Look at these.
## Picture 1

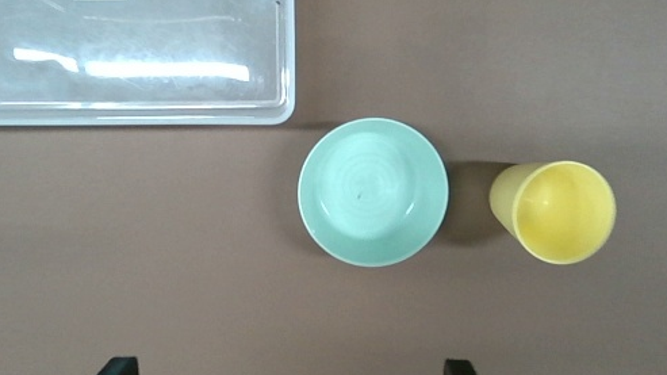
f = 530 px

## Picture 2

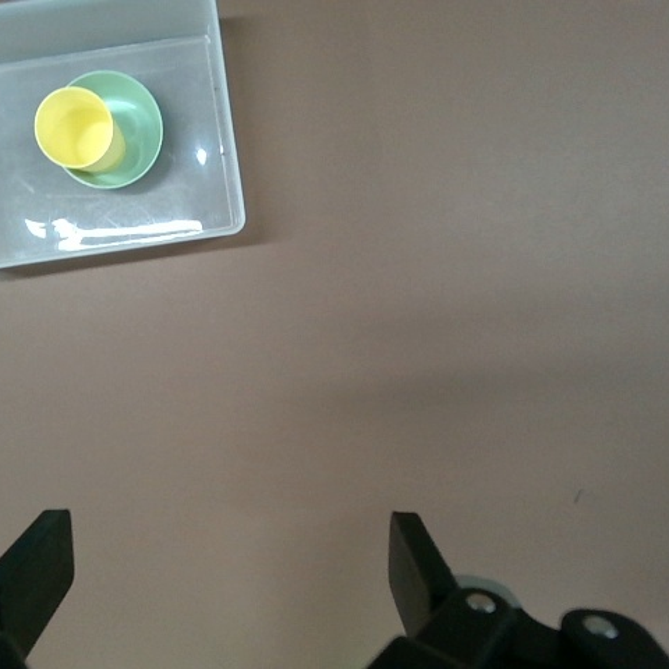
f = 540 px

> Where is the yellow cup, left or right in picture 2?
Left.
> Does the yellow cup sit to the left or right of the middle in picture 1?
Right.
